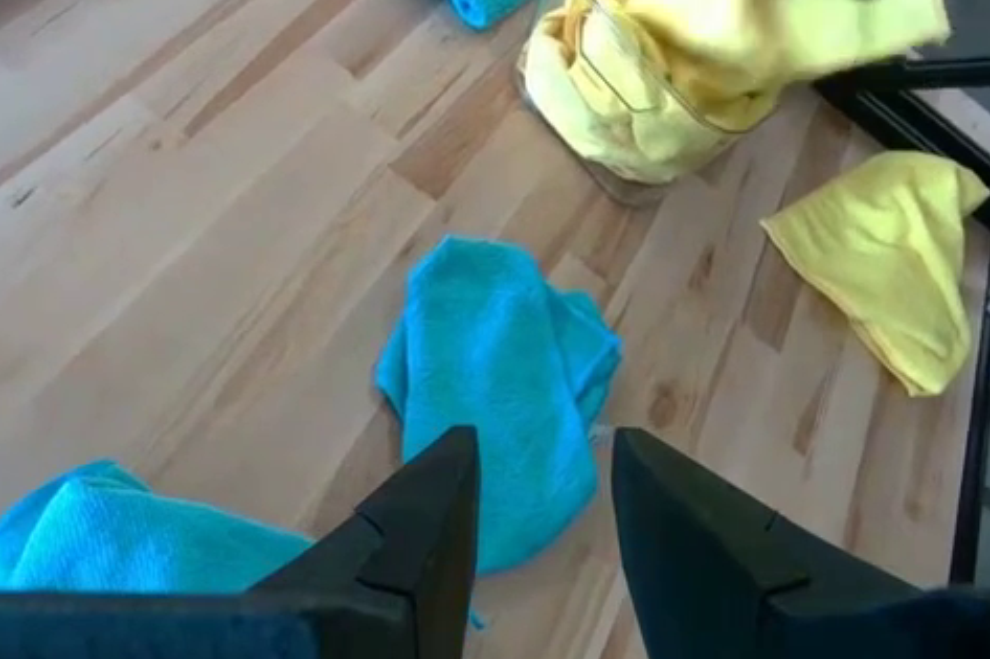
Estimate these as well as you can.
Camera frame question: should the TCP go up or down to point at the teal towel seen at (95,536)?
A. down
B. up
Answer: A. down
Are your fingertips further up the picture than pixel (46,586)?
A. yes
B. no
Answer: A. yes
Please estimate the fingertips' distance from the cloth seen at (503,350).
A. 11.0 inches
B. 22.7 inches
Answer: A. 11.0 inches
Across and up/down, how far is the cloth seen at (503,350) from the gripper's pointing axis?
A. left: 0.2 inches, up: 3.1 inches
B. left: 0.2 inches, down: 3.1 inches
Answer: B. left: 0.2 inches, down: 3.1 inches
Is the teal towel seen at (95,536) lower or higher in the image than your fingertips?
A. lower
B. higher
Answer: A. lower
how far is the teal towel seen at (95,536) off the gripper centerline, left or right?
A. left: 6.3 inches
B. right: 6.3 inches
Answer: A. left: 6.3 inches
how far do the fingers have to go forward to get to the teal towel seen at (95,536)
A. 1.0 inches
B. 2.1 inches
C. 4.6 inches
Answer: C. 4.6 inches
